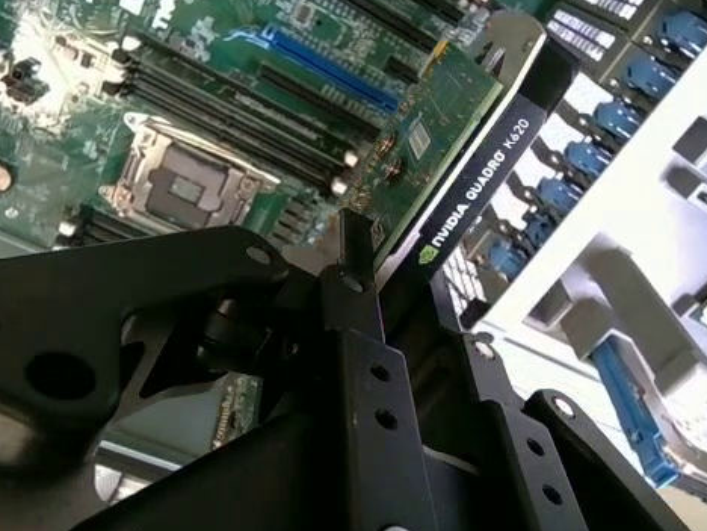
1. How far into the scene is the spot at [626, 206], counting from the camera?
0.431 m
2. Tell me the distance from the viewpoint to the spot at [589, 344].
0.453 m
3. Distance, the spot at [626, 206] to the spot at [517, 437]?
0.388 m
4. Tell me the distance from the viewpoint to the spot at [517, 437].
0.090 m
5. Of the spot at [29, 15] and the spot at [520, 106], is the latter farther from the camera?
nope
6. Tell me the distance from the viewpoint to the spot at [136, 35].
0.351 m
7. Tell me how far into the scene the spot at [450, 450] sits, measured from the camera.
0.101 m
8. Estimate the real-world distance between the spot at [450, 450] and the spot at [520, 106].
0.071 m
